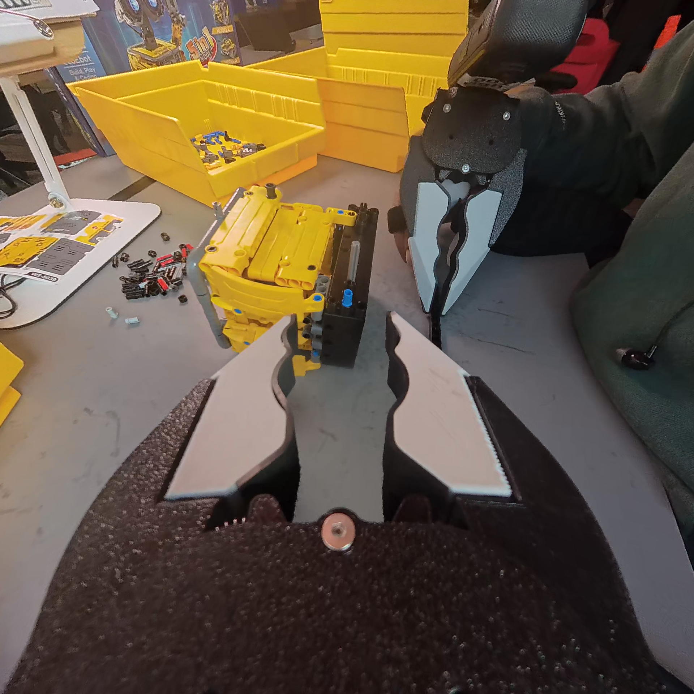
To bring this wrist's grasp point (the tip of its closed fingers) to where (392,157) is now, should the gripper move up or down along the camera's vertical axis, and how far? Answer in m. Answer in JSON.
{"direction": "up", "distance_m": 0.263}

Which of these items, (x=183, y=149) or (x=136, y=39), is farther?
(x=136, y=39)

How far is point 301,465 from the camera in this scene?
0.183 m

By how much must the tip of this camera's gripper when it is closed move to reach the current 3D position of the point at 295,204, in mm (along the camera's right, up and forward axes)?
(-38, 91, 62)

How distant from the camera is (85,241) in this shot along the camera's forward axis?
33.1cm

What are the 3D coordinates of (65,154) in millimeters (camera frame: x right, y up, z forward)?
(-1671, 1140, 1727)

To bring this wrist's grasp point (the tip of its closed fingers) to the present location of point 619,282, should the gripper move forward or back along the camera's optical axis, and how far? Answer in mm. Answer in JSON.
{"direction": "forward", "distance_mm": 55}

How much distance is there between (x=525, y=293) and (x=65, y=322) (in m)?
0.424

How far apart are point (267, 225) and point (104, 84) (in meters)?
0.486

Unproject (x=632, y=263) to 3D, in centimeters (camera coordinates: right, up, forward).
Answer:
(19.8, 5.8, 20.1)

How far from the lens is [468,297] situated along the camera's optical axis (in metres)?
0.273

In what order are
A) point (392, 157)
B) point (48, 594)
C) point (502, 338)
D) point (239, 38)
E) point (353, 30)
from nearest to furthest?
point (48, 594) → point (502, 338) → point (392, 157) → point (353, 30) → point (239, 38)

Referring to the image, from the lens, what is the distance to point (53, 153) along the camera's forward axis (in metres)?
1.762

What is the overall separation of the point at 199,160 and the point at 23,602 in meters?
0.376

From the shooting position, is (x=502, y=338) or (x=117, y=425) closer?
(x=117, y=425)

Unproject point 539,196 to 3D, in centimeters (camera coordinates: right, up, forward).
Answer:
(23.0, 18.0, 34.9)

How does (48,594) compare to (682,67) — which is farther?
(682,67)

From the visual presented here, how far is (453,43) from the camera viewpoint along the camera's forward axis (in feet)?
1.833

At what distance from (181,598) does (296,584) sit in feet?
0.056

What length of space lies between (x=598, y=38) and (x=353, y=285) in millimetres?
1224

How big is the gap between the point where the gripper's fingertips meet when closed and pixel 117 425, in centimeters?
18.0

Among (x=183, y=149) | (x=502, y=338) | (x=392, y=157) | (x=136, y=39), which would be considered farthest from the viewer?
(x=136, y=39)

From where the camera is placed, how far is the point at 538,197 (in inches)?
13.65

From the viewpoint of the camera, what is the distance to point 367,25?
57.2 cm

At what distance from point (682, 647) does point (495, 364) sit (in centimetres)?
15.8

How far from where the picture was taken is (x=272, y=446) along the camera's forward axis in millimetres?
72

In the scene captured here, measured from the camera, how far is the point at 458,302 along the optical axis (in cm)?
27.0
